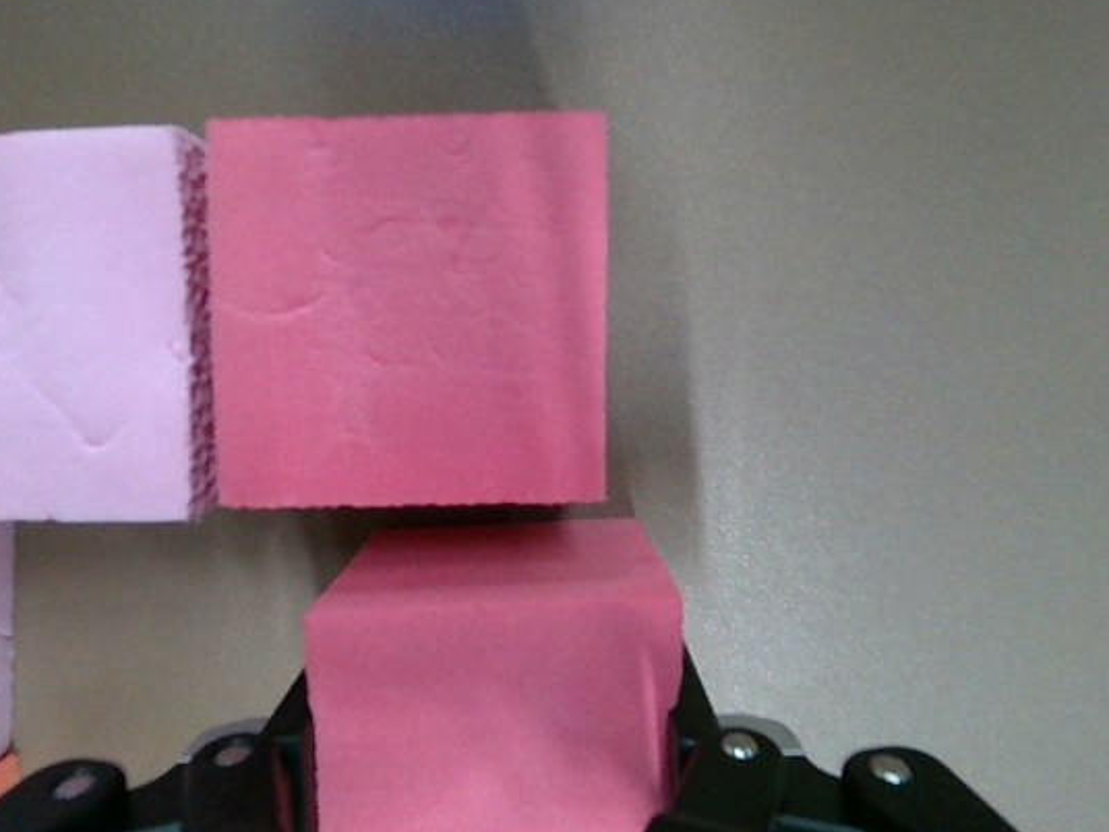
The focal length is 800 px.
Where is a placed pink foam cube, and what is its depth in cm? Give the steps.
Location: (412, 265)
Endpoints: (215, 312), (606, 306)
Span in pixels = sqrt((606 - 215)^2 + (312 - 306)^2) = 391 px
True span: about 5.9 cm
Depth = focal length * true span / span in pixels = 800 * 5.9 / 391 = 12.1 cm
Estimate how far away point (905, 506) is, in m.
0.184
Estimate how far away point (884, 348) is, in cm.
18.2
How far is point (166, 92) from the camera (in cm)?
17.7
